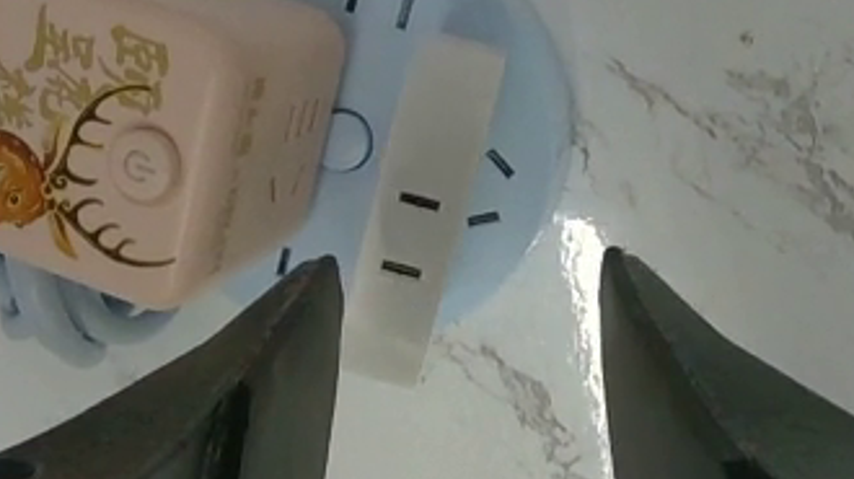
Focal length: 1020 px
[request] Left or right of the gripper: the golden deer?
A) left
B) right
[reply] A
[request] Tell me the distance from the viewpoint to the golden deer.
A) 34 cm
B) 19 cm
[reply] B
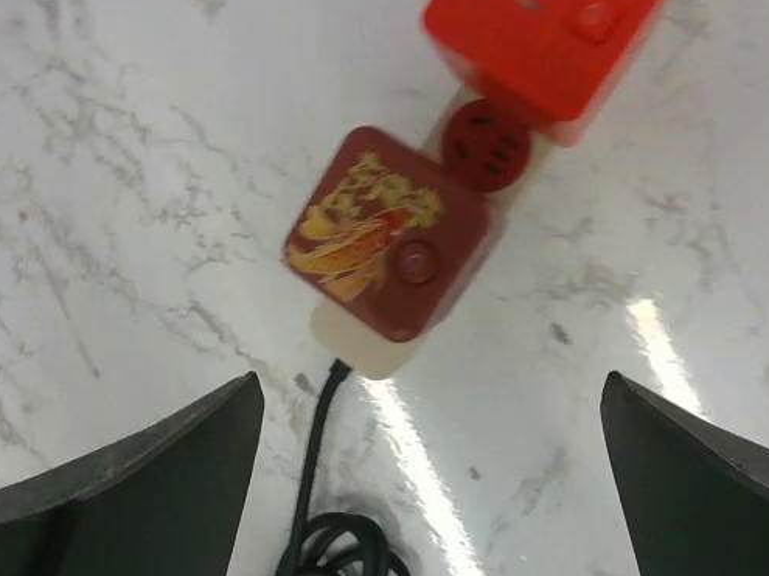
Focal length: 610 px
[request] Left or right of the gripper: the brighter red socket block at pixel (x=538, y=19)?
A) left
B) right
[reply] B
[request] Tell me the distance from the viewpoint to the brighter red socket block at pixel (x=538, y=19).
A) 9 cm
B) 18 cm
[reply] B
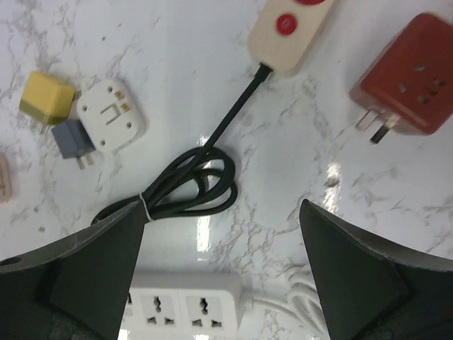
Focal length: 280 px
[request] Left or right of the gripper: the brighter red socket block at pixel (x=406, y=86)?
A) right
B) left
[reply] A
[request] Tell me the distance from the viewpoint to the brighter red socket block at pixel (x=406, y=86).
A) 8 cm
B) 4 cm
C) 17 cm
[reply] C
